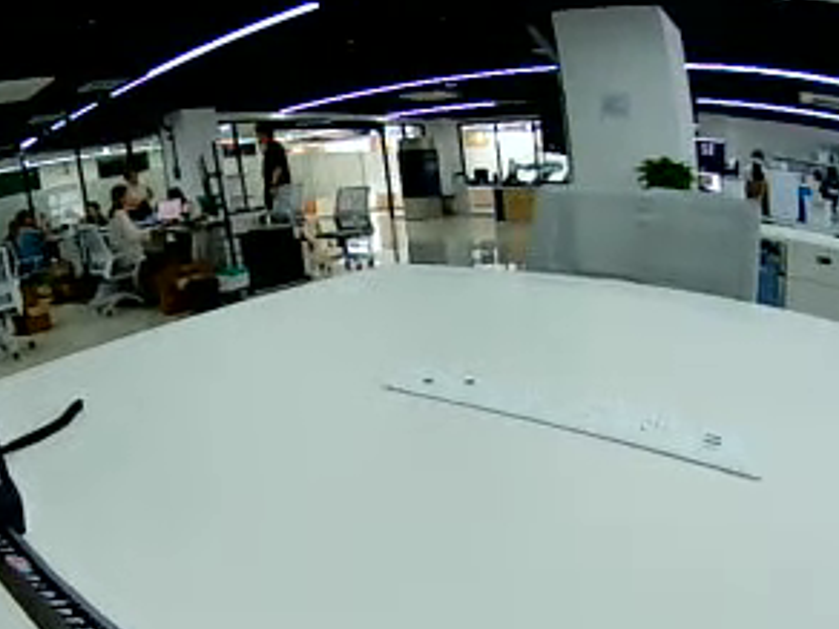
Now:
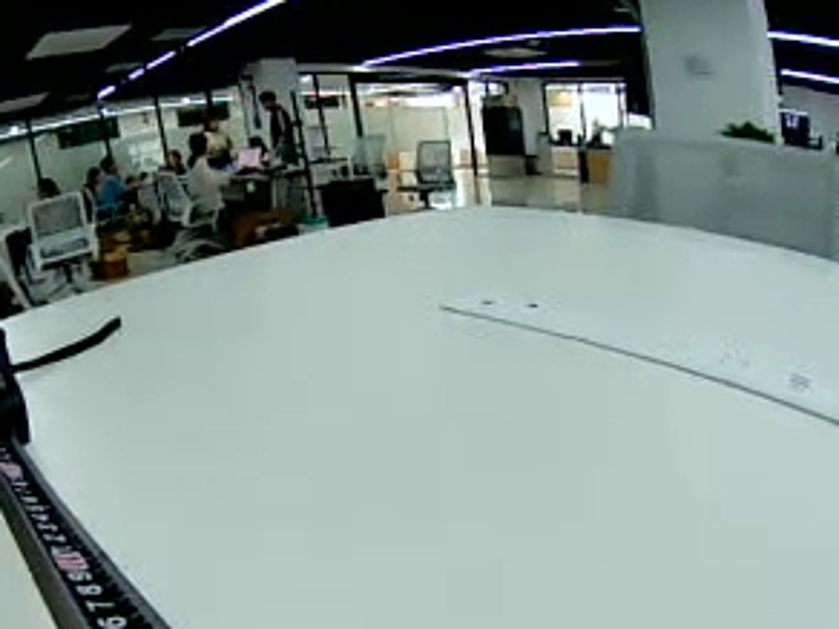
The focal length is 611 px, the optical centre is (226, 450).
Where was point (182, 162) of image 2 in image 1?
[102, 213]
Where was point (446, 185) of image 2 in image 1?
[364, 230]
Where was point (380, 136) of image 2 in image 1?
[298, 183]
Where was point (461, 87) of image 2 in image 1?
[377, 131]
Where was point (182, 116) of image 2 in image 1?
[102, 167]
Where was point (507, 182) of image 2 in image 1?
[423, 223]
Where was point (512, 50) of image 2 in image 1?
[429, 93]
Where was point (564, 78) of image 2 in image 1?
[480, 119]
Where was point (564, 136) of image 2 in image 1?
[480, 175]
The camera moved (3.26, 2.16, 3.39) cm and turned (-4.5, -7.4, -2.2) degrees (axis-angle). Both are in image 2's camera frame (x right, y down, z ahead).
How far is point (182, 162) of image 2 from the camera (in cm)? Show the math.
Match in image 1: (102, 213)
Lens distortion: too large to triangulate
Estimated depth ≈ 526.3 cm
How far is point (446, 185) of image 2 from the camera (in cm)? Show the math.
Match in image 1: (364, 230)
Lens distortion: too large to triangulate
Estimated depth ≈ 495.1 cm
